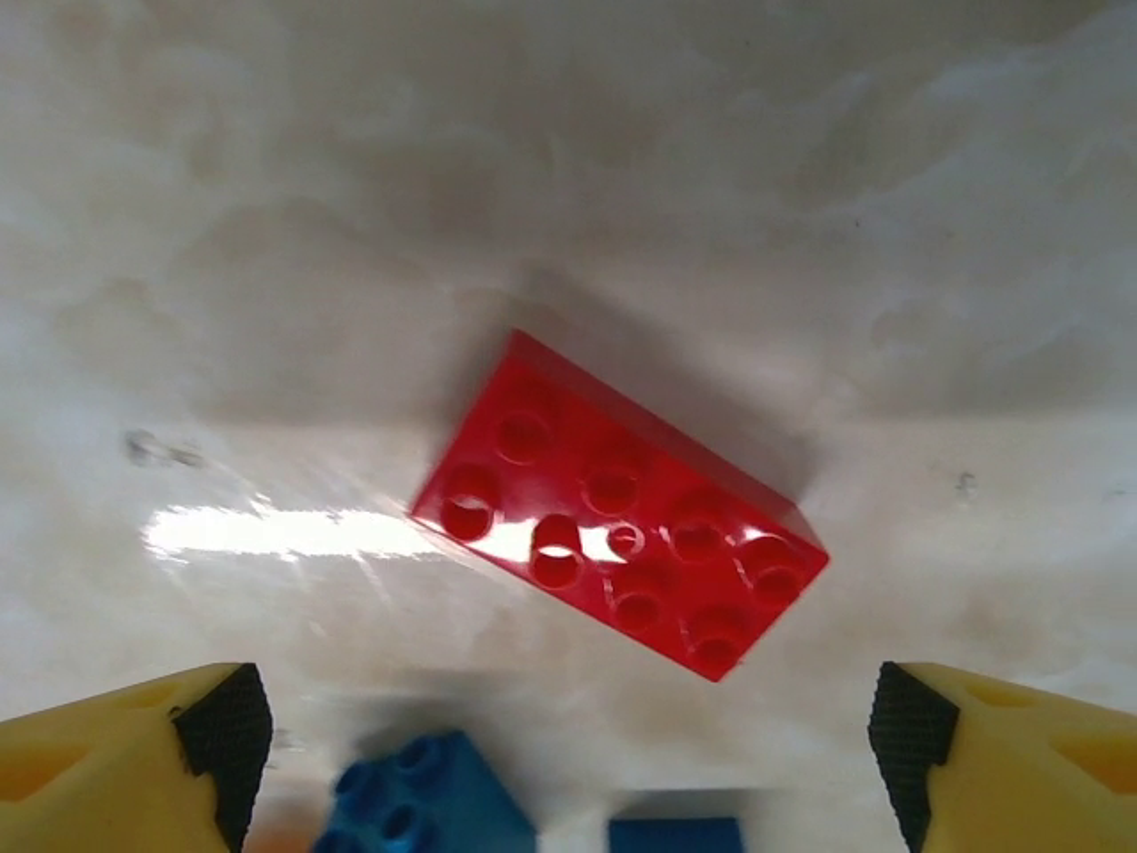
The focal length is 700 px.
Input: Not the length, the width: how wide is the red lego at x=562, y=480?
Output: Somewhere near 1.3 inches.
Input: Which is the closer of the two, the blue lego at x=432, y=798 or the red lego at x=562, y=480?
Output: Going with the red lego.
Input: What's the end-to-end length of the red lego at x=562, y=480?
Output: That's around 2.4 inches.
